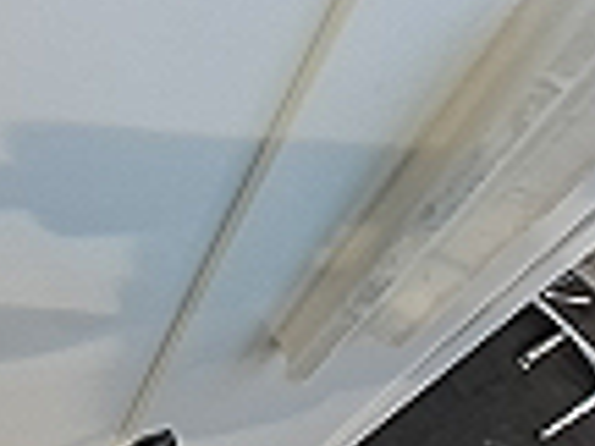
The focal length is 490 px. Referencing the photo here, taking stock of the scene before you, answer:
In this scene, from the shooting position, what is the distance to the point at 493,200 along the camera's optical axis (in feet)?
0.803

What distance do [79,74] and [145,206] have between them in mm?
53

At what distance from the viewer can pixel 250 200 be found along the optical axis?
0.184 m

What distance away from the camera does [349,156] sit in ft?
0.642

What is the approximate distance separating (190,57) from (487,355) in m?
1.941

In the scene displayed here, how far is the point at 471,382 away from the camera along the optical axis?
1709mm

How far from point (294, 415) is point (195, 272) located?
1.087 feet

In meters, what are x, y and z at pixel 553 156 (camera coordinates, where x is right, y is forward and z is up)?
(0.110, 0.231, 0.028)

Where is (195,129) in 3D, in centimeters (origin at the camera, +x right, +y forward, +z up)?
(-3.1, 14.6, 2.8)

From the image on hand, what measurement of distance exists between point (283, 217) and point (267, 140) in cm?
4.5

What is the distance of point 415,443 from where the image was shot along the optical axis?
1415mm

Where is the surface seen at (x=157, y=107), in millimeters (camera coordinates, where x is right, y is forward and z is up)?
(-39, 133, 32)

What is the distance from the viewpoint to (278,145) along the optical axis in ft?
0.561

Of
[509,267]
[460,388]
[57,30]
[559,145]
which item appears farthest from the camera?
[460,388]

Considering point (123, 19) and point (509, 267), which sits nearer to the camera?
point (123, 19)

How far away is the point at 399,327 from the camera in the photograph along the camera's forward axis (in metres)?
0.308

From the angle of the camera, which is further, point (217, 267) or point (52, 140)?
point (217, 267)

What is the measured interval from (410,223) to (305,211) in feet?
0.144

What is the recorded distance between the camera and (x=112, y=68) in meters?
0.118

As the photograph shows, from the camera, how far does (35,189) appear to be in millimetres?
129

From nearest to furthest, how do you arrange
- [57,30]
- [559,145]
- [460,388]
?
[57,30] < [559,145] < [460,388]

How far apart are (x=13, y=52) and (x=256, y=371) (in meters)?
0.265

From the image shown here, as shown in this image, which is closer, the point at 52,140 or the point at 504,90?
the point at 52,140
